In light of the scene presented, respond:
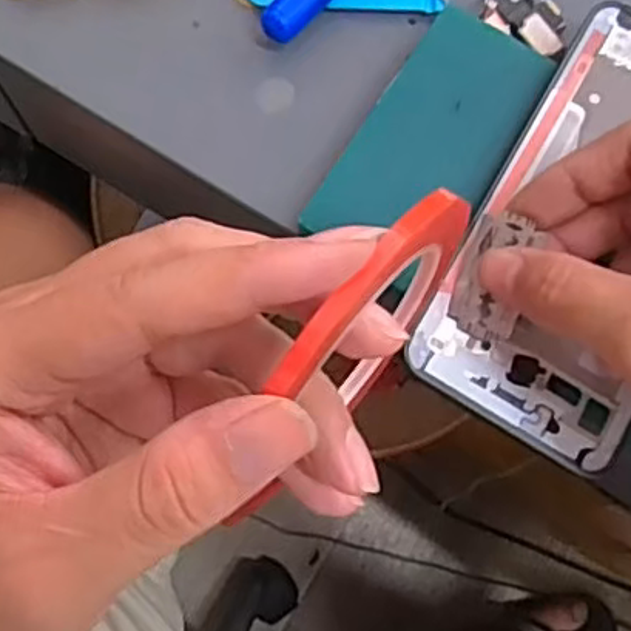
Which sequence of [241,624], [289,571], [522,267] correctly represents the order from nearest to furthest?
[522,267], [241,624], [289,571]

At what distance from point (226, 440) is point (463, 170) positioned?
16.8 centimetres

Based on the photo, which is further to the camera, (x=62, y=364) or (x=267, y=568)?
(x=267, y=568)

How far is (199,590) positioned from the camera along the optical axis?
3.235 ft

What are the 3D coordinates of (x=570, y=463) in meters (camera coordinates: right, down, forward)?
(0.082, 0.047, 0.297)

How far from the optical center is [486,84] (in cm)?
32.4

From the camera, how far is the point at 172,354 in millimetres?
236

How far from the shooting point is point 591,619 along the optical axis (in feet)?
3.364

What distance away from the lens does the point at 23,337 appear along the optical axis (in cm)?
19.7

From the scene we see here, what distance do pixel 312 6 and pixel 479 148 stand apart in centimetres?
8.4

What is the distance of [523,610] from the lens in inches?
39.04

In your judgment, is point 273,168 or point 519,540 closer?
point 273,168

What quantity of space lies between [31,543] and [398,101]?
0.667 ft

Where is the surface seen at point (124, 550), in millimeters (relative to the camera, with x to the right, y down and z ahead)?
(-41, 50, 192)

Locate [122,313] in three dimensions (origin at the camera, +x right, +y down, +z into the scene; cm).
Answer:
(-4.3, 0.0, 19.3)

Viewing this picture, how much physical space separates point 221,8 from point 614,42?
15.2 cm

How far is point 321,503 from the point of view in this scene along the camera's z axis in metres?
0.250

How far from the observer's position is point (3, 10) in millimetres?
337

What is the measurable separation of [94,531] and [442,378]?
0.142 m

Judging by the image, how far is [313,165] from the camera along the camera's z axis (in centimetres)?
33.0

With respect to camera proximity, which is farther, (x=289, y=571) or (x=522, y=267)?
(x=289, y=571)

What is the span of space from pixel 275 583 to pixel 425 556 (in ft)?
0.554

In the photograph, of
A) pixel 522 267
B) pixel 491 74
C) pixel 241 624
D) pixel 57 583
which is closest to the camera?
pixel 57 583
